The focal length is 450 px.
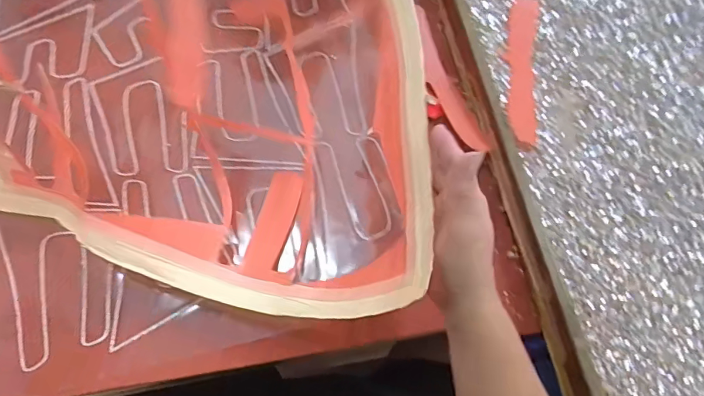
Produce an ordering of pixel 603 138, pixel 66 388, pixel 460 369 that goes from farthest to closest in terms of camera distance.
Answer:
pixel 603 138 → pixel 66 388 → pixel 460 369

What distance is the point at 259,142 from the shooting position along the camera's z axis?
19.05 inches

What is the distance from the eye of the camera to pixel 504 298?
1.431ft

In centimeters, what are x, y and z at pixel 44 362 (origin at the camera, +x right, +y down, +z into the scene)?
(-26.6, 14.2, 38.5)

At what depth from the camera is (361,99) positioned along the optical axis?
501 mm

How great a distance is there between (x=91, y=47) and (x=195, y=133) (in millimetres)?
177

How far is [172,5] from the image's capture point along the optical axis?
1.791 ft

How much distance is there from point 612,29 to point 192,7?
532 mm

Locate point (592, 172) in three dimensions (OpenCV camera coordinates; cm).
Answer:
(26.1, -2.8, 48.9)

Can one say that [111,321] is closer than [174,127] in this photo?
Yes

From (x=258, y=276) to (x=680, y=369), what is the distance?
38.2cm

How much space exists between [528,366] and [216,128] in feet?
1.227

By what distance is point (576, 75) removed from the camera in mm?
543

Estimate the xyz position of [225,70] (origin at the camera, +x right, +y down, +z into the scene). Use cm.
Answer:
(-14.7, -14.9, 51.5)

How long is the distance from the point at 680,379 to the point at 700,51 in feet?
1.356

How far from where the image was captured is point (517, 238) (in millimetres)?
447

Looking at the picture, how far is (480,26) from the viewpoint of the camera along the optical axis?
1.737ft

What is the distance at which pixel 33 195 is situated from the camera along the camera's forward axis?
1.405 ft

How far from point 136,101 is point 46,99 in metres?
0.096

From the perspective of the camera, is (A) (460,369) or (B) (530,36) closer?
(A) (460,369)

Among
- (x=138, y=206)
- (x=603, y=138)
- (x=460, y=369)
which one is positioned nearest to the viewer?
(x=460, y=369)

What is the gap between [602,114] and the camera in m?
0.520

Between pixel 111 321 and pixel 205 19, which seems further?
pixel 205 19
